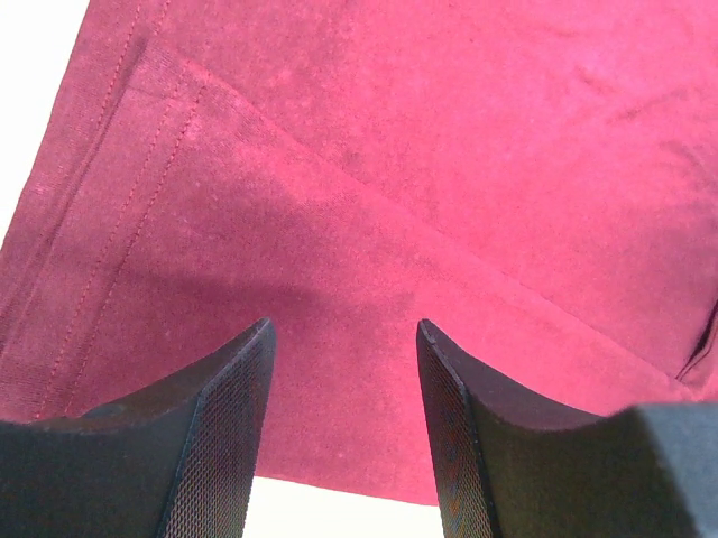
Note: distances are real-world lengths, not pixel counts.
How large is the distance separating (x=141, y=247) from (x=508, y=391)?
0.416ft

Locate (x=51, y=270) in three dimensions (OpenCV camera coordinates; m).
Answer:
(-0.100, -0.001, 0.140)

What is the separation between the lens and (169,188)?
151 millimetres

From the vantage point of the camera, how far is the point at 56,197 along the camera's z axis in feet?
0.452

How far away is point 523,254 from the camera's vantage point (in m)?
0.226

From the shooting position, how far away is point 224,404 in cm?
9.4

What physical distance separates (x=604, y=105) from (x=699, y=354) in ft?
0.671

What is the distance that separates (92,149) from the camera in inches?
5.52

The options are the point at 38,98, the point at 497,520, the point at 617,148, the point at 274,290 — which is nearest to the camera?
the point at 497,520

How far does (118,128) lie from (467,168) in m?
0.142

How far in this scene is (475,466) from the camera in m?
0.070

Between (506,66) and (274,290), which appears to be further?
(506,66)

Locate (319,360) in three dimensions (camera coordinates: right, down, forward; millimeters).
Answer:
(-18, 36, 185)

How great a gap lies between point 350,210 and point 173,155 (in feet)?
0.226

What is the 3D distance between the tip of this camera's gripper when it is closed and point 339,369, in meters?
0.047

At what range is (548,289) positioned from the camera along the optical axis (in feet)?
0.781

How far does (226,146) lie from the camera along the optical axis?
0.513ft

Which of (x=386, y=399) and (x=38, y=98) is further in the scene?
(x=386, y=399)

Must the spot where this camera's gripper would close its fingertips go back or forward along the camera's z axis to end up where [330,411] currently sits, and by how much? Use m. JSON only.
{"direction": "forward", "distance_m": 0.042}

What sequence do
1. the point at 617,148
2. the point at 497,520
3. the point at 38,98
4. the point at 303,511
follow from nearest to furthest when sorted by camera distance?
1. the point at 497,520
2. the point at 38,98
3. the point at 303,511
4. the point at 617,148

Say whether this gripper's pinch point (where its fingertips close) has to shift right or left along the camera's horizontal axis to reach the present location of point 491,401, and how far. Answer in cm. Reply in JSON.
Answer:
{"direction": "right", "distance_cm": 3.0}

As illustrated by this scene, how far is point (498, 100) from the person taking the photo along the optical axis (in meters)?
0.205

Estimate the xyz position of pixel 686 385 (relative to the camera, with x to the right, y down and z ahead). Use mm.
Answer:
(233, 80, 312)

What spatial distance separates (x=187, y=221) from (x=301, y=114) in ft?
0.191

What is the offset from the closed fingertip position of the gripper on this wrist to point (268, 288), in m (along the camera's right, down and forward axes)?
(-0.030, -0.013, 0.022)

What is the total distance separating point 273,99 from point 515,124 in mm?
118

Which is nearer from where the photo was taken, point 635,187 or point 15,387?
point 15,387
